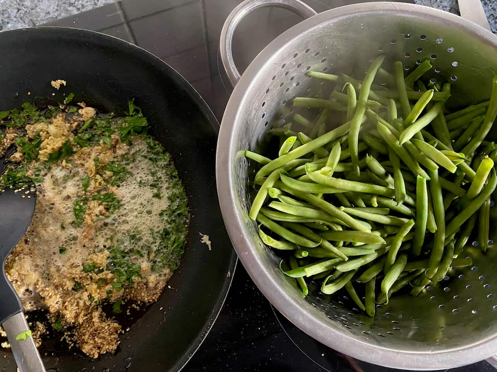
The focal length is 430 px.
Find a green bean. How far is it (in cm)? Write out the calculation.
Position in the image: (361, 112)
Opposite edges: (354, 172), (376, 57)
Size in pixels = √((376 − 354)² + (172 − 57)²) = 117 px
Physical size ≈ 10.0 cm
Depth = focal length × physical size / size in pixels = 430 × 10.0 / 117 = 36.8 cm
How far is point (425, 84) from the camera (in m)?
0.406
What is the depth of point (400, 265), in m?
0.362
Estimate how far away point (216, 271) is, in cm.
44.8
